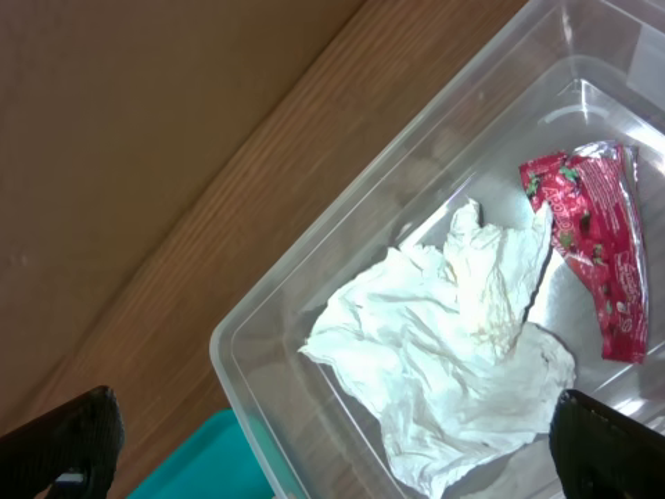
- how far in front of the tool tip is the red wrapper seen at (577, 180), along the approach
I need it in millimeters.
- Approx. 205mm
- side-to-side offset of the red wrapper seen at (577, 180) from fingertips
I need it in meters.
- 0.153m to the right
